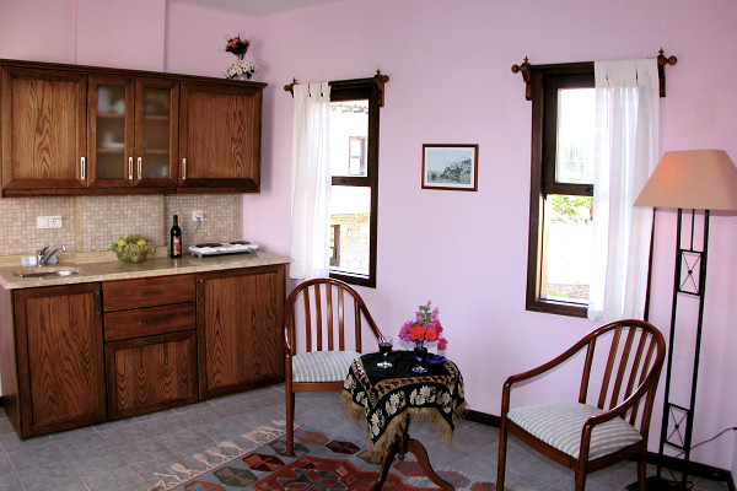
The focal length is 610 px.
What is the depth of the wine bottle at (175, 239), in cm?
438.1
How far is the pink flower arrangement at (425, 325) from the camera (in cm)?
292.2
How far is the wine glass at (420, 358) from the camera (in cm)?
293.6
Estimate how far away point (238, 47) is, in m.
4.402
